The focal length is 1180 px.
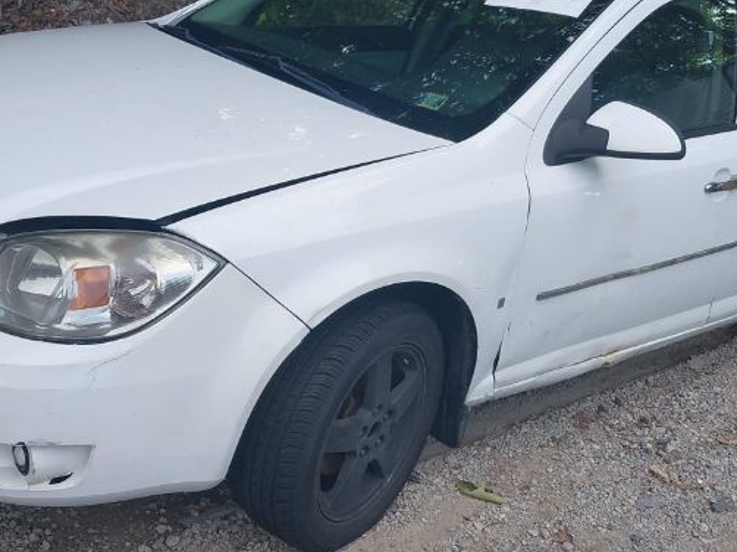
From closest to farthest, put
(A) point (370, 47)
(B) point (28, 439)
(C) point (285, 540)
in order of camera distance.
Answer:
(B) point (28, 439) < (C) point (285, 540) < (A) point (370, 47)

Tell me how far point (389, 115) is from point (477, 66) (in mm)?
388

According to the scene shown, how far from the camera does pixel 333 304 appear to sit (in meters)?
2.97

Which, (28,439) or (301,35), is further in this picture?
(301,35)

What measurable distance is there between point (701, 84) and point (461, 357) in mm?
1368

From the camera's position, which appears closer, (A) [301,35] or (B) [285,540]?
(B) [285,540]

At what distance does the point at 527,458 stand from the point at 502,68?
4.47ft

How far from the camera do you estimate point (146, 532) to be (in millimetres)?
3373

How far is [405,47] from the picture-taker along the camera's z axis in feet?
12.5

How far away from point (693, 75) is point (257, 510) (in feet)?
6.92

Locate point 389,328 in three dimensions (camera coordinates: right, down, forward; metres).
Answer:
(0.06, 0.14, 3.16)

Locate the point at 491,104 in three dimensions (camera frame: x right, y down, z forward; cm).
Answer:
(36, -50, 345)

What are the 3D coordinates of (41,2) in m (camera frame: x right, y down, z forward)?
(-2.09, -1.75, 7.51)

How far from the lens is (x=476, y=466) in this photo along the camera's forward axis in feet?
13.0

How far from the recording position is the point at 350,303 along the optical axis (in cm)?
307

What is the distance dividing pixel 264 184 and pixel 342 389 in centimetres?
57

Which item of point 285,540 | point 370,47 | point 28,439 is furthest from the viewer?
point 370,47

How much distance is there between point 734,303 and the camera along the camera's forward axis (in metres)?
4.53

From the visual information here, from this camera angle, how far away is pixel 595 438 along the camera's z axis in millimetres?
4293

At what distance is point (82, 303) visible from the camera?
274 centimetres

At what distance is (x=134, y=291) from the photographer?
2.76 m

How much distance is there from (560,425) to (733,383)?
3.34ft
